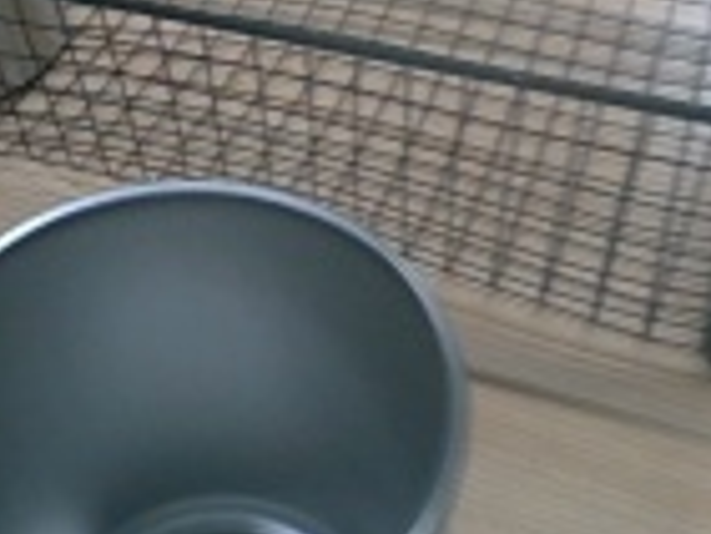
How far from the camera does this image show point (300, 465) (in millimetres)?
234

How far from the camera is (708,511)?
261 mm

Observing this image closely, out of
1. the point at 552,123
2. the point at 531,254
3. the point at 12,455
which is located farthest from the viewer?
the point at 552,123

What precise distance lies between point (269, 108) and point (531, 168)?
0.084 meters

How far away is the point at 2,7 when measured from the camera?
338mm

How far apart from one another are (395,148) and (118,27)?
12.0cm

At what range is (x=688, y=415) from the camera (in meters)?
0.278

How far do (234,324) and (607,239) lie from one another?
14.3 cm

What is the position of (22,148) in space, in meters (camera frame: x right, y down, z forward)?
(-0.108, -0.038, 0.343)

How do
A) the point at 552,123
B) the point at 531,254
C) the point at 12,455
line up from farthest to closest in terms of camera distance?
1. the point at 552,123
2. the point at 531,254
3. the point at 12,455

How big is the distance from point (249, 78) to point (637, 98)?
0.541 feet

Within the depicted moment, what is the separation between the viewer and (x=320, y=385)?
0.212 m

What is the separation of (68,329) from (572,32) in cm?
23.9

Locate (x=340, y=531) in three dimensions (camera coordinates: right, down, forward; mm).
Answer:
(-4, 57, 240)

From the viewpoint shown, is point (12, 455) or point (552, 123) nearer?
point (12, 455)

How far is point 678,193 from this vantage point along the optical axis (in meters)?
0.327

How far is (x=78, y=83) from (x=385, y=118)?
0.106 m

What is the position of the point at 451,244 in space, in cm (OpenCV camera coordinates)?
(2.5, -0.7, 31.4)

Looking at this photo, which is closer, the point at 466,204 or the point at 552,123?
the point at 466,204

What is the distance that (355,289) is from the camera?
18.5cm

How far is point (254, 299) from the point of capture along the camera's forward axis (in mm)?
200

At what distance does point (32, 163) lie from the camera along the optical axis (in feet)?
1.110
